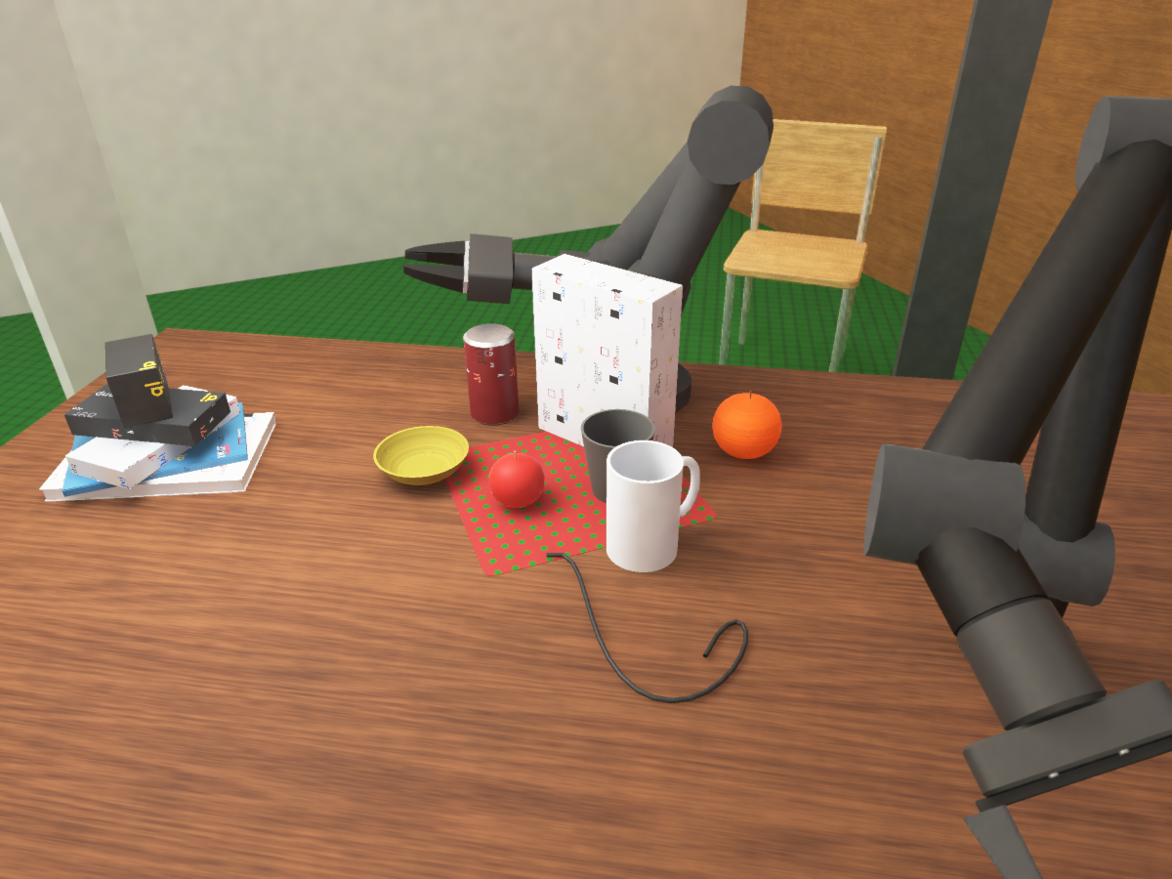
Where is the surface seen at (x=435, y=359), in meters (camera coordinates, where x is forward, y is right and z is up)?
(1.263, -0.232, 0.123)

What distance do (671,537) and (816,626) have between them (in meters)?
0.164

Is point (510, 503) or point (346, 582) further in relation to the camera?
point (510, 503)

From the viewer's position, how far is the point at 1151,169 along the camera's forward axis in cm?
56.8

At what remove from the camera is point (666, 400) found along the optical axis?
0.983 meters

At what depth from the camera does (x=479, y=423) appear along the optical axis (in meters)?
1.103

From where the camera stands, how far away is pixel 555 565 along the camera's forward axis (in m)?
0.860

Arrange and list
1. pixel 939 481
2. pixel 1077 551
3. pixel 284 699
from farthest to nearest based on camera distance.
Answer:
1. pixel 284 699
2. pixel 1077 551
3. pixel 939 481

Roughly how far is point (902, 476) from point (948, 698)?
340 mm

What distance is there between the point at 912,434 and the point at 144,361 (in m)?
0.945

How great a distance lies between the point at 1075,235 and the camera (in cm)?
55.0

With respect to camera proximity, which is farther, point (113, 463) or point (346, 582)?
point (113, 463)

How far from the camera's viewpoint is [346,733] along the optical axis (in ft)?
2.241

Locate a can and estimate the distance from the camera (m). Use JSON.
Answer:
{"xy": [491, 373], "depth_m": 1.051}

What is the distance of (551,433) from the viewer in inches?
42.47

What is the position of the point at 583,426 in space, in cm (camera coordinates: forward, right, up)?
(92.8, -0.3, 1.5)

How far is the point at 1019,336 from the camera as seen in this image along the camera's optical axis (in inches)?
20.36

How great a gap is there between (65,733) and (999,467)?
0.742m
